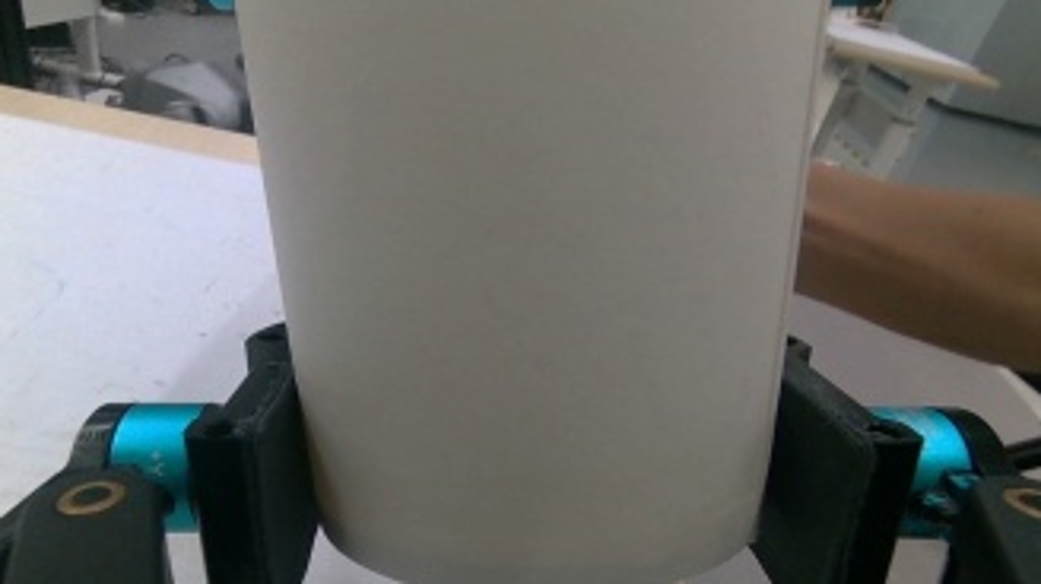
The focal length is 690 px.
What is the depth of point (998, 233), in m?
0.299
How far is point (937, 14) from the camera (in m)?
4.400
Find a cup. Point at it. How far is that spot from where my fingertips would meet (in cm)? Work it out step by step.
Where the fingertips would meet: at (519, 400), depth ≈ 11.2 cm
Cup: at (531, 284), depth ≈ 6.4 cm
Ahead = object depth - fingertip depth = 6.4 - 11.2 = -4.8 cm
Right of the fingertips ≈ -0.3 cm
Down from the fingertips ≈ -1.4 cm
Total distance = √(ahead² + right² + down²) = √((-4.8)² + (-0.3)² + (-1.4)²) = 5.0 cm
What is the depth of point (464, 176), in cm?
6.2
